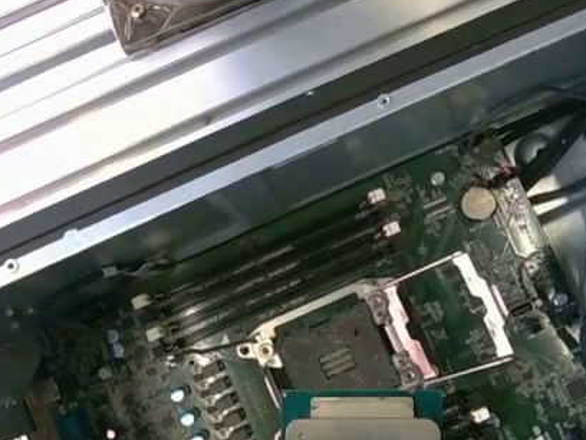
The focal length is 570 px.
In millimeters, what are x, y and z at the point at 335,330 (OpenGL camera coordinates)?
(25, -64, -328)

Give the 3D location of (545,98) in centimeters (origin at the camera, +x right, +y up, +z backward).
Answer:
(15.0, 7.2, -33.3)

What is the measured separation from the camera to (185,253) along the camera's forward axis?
0.34m

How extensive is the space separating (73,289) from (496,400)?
24.0 cm

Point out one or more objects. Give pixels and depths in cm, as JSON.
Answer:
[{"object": "cpu cover", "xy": [454, 312], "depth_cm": 32.7}]

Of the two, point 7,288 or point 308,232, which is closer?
point 7,288

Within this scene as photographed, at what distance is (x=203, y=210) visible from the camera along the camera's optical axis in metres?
0.27

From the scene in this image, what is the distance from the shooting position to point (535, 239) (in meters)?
0.33

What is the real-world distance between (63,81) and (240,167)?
9.52 inches

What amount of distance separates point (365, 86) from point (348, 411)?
0.11 meters

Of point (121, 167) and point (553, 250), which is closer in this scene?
point (553, 250)

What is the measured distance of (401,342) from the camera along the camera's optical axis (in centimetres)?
31.9

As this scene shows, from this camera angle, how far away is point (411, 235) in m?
0.34

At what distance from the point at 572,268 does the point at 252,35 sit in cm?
25.1

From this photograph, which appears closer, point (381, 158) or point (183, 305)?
point (381, 158)

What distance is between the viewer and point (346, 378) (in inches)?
12.72

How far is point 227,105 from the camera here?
374 millimetres

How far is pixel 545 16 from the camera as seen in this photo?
0.636ft
